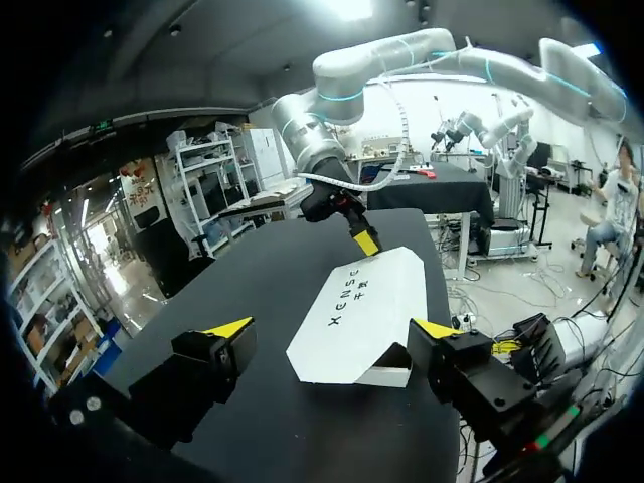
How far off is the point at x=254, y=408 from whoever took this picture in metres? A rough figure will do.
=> 0.2
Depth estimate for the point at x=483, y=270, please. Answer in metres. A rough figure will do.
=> 1.4
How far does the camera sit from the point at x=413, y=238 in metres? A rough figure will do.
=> 0.5
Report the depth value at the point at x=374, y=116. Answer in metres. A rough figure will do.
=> 3.8
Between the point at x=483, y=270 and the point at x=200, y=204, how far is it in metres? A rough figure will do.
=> 3.4
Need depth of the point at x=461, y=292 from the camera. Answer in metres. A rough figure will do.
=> 1.3
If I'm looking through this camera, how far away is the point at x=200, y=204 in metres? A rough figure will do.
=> 2.6
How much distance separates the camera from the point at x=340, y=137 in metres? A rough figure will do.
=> 4.3
